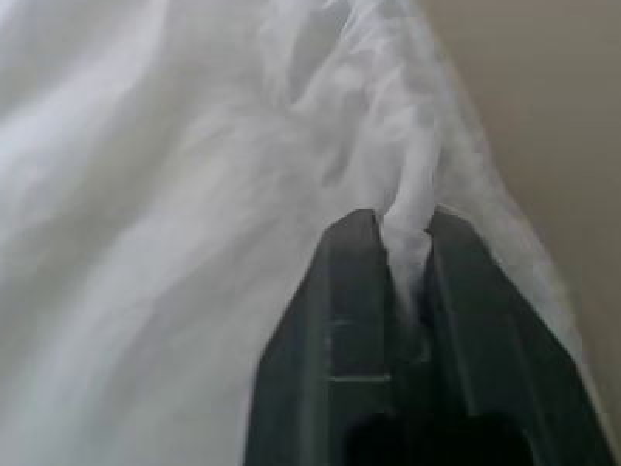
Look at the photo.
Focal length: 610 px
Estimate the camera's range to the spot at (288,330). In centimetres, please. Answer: Its depth is about 7.0 cm.
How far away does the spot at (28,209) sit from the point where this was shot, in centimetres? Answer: 11.8 cm or so.
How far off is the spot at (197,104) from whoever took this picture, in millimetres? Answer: 127 mm from the camera.
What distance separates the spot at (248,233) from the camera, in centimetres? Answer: 10.3 cm from the camera.
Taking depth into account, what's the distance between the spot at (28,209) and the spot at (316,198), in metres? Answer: They're about 0.056 m apart.
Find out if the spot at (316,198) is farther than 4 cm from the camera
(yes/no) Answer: yes
